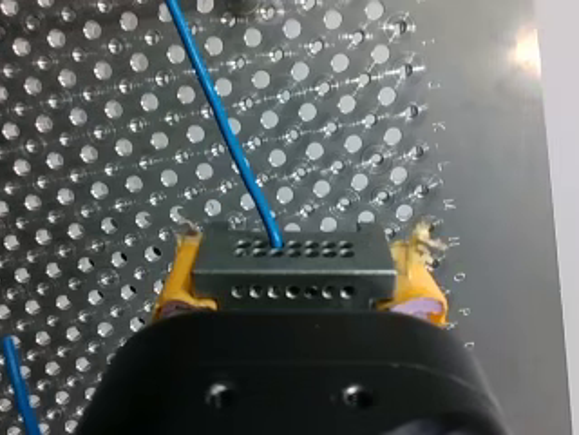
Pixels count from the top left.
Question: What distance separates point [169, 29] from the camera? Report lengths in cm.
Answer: 27.6 centimeters

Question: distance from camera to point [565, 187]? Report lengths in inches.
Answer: 11.4 inches

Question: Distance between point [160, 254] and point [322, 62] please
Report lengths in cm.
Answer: 13.7 centimeters

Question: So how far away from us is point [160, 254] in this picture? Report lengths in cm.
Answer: 30.5 centimeters

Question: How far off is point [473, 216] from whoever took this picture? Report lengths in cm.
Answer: 28.2 centimeters

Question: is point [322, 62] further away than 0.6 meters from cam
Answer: no

